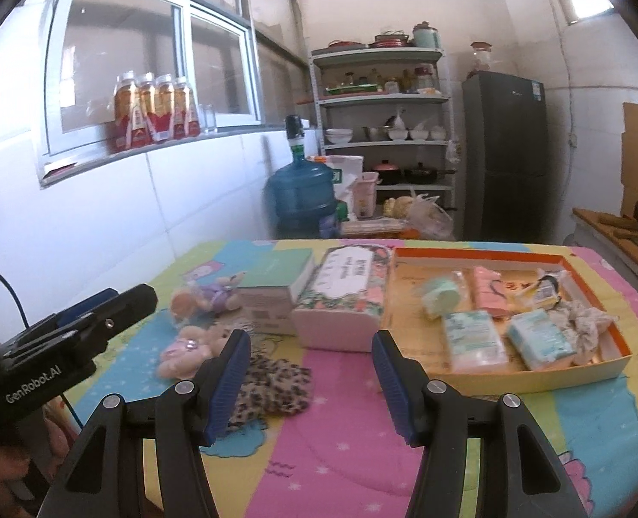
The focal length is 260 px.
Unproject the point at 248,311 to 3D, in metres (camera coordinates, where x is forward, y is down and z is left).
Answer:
(0.284, 0.059, 0.079)

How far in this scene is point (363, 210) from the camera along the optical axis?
1.472m

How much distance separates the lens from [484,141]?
4.584 feet

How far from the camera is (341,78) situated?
184.0 centimetres

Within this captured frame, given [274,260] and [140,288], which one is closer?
[140,288]

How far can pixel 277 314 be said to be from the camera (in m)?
0.274

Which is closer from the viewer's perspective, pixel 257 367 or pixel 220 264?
pixel 257 367

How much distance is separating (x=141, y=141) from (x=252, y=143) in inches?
21.06

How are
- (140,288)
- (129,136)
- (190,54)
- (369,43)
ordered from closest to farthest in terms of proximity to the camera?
(140,288), (129,136), (190,54), (369,43)

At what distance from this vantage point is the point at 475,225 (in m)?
1.772

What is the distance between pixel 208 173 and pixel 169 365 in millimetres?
592

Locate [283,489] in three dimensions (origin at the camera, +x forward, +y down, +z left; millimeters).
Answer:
(134, 165, 25)

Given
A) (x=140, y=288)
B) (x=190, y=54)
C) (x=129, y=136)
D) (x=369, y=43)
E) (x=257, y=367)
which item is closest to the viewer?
(x=140, y=288)

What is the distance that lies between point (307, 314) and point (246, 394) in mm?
93

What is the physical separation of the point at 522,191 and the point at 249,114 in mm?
1826

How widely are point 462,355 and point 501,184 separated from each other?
1826 mm

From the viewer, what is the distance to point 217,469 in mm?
148

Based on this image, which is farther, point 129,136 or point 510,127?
point 510,127

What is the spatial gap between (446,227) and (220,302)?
0.979 metres

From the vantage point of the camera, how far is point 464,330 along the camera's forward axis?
21.7cm

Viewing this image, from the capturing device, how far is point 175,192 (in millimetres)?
551

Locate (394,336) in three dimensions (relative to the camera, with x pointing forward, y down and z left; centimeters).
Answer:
(26.2, 8.1, -7.9)

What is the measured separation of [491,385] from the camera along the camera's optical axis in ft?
0.545
